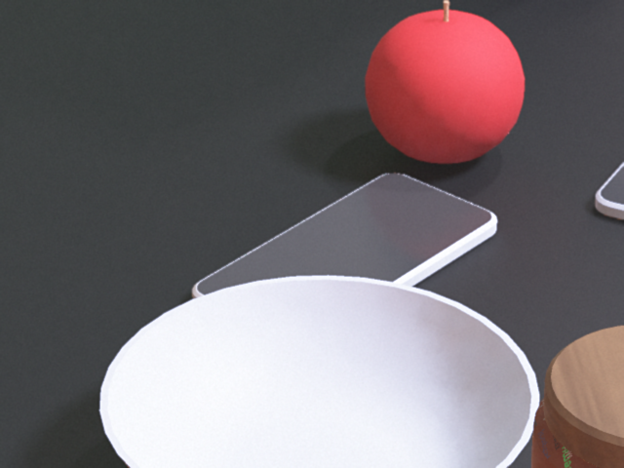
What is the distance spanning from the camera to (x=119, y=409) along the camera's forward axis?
967 millimetres

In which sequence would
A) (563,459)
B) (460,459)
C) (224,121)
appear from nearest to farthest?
(563,459), (460,459), (224,121)

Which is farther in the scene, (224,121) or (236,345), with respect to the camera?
(224,121)

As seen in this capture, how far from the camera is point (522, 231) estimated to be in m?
1.149

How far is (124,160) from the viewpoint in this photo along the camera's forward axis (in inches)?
47.72

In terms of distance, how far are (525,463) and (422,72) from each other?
0.802ft

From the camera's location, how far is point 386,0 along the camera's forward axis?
53.82 inches

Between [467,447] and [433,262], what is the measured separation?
5.98 inches

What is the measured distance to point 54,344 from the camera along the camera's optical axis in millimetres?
1070

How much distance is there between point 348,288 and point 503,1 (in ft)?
1.236

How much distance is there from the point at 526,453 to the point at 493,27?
0.887ft

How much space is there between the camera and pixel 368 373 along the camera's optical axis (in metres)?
1.026

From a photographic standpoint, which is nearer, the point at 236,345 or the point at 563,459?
the point at 563,459

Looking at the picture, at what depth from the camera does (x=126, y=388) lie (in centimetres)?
98.0

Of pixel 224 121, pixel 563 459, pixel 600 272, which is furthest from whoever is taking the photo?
pixel 224 121

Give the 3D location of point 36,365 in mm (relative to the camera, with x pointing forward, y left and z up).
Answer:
(1057, 121, -57)

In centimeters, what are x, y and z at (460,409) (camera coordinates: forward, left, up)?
(99.8, -6.2, -7.2)

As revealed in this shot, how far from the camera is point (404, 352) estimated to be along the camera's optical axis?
3.360 ft

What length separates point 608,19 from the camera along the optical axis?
1.344 metres

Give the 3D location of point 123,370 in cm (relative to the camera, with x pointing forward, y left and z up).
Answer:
(98.2, 7.7, -5.6)

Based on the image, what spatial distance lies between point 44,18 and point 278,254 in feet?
0.985

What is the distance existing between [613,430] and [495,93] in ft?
1.325
